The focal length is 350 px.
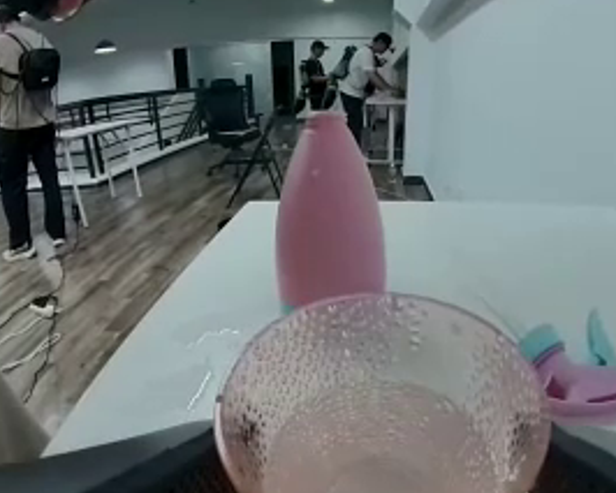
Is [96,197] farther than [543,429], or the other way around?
[96,197]

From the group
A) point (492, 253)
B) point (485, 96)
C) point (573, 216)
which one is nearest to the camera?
point (492, 253)

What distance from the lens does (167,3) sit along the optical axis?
4558 millimetres

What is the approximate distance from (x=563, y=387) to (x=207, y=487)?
190 millimetres

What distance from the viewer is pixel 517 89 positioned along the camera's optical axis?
1.007 m

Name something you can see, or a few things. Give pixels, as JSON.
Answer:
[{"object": "pink dimpled glass cup", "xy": [383, 445]}]

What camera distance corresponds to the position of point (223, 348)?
24.9 centimetres

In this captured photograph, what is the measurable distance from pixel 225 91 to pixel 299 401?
13.843ft

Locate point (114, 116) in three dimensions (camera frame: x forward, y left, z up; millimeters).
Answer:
(4479, 2634, 1712)

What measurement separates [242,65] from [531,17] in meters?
4.770

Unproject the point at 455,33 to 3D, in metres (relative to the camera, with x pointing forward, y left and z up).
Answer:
(1.950, -0.898, 1.409)

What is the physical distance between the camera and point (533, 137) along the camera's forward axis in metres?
0.899

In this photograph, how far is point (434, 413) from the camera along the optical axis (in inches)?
3.52

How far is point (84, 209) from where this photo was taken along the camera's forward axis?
343.9cm

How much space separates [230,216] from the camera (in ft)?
9.469

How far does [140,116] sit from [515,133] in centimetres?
497.3

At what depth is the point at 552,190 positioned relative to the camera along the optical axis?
0.778 m

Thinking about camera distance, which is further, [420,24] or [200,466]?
[420,24]
